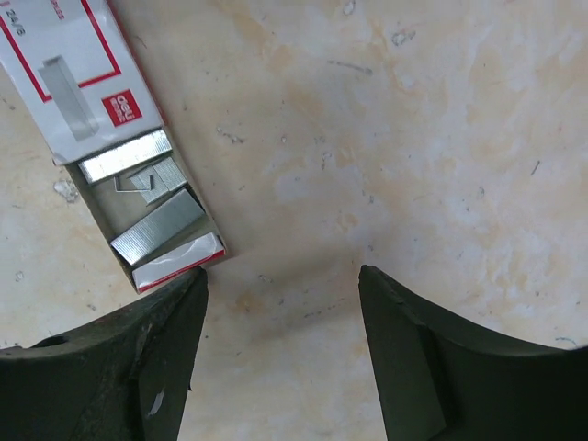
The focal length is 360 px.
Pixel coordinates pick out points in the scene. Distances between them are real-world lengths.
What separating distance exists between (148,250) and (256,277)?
46 millimetres

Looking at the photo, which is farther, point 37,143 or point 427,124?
point 427,124

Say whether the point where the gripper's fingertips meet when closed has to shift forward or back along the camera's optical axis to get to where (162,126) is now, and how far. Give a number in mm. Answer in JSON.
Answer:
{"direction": "back", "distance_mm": 22}

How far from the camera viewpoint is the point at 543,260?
185mm

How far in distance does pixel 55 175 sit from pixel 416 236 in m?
0.15

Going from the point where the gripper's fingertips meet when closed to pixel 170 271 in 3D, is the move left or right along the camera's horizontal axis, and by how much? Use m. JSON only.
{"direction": "left", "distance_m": 0.045}

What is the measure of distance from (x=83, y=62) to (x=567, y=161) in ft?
0.70

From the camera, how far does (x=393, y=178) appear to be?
159 millimetres

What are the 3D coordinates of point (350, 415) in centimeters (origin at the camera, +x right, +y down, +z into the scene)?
(2.9, 9.7, 18.1)

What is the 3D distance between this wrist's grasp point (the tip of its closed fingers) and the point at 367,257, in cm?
4.1

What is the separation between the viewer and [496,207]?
0.17 metres

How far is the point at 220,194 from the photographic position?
0.480 feet

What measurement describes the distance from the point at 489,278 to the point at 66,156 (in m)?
0.19

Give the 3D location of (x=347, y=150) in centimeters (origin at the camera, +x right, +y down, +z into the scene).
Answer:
(2.3, -3.1, 15.3)

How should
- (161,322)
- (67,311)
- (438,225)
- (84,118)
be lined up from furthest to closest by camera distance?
(438,225)
(67,311)
(84,118)
(161,322)

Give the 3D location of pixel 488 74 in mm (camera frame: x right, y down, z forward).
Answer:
(86, -66, 158)

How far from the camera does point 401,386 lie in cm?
9.5

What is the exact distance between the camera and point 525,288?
186 mm

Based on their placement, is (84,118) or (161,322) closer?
(161,322)

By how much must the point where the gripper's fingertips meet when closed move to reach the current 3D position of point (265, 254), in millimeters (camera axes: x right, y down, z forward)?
(-8, -7, 6)

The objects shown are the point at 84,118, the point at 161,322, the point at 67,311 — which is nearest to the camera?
the point at 161,322

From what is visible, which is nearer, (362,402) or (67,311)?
(67,311)

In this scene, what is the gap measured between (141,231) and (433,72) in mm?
137

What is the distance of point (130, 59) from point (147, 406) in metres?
0.11

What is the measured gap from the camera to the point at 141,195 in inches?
5.53

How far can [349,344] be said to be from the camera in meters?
0.17

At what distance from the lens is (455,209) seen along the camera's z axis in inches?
6.63
